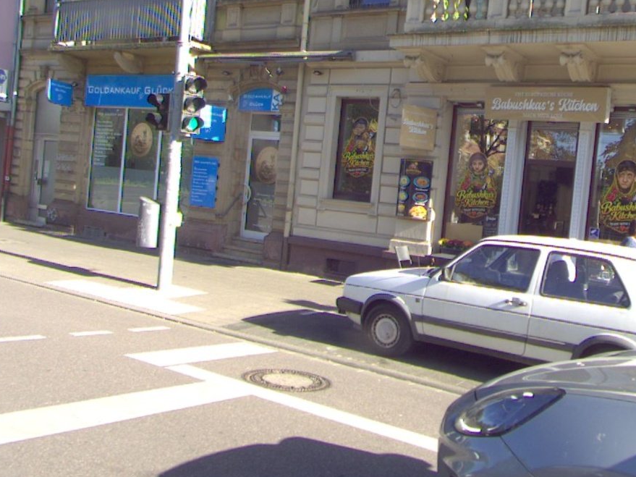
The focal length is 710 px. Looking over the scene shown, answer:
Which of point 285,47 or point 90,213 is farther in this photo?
point 90,213

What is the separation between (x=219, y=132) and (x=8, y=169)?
759 centimetres

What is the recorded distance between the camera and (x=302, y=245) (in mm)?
13771

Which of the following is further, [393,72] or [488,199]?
[393,72]

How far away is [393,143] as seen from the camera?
1266cm

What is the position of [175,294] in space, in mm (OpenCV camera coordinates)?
(-2006, 781, 10702)

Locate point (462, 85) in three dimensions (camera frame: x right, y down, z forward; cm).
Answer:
(240, -245, 1163)

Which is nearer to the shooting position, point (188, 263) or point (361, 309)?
point (361, 309)

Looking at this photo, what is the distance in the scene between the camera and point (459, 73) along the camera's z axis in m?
11.7

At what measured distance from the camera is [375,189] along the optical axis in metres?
12.9

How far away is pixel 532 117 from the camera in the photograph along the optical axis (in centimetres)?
1073

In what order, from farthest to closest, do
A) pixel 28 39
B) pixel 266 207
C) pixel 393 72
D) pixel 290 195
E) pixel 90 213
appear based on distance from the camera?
pixel 28 39 → pixel 90 213 → pixel 266 207 → pixel 290 195 → pixel 393 72

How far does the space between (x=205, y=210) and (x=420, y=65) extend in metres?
6.22

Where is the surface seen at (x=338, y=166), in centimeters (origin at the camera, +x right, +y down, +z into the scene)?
(41, -132, 1368)

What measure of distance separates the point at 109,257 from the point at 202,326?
618cm

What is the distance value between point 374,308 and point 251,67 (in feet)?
26.4

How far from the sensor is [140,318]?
890cm

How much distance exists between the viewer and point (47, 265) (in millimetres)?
12723

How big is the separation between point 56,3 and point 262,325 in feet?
46.9

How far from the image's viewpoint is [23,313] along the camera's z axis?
841 cm

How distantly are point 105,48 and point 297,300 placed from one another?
8.57 meters

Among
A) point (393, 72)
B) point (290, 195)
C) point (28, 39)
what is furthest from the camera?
point (28, 39)

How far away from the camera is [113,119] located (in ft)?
64.7
